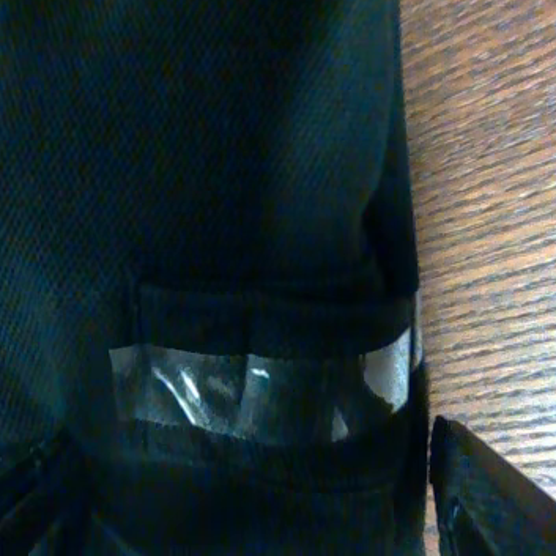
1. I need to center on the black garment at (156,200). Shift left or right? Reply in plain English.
Left, as far as I can tell.
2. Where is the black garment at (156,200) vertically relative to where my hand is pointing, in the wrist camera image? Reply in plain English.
Approximately 4.8 cm up.
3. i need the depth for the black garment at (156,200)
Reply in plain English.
Depth: 7.7 cm.
